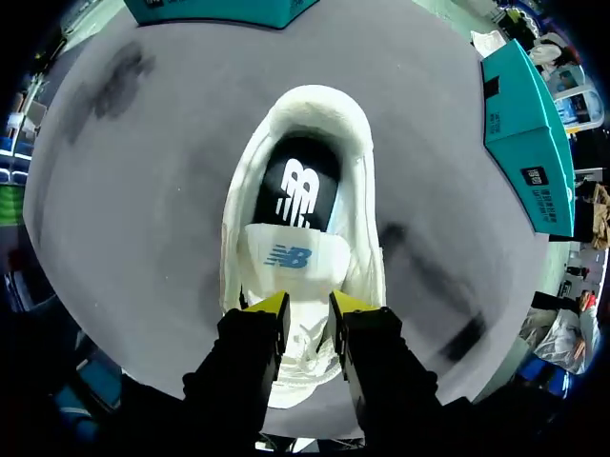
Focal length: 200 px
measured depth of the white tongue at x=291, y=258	11 cm.
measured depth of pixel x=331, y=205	14 cm.
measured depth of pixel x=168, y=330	18 cm.
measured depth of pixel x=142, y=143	17 cm.
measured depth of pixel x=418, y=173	21 cm.
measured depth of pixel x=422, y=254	21 cm.
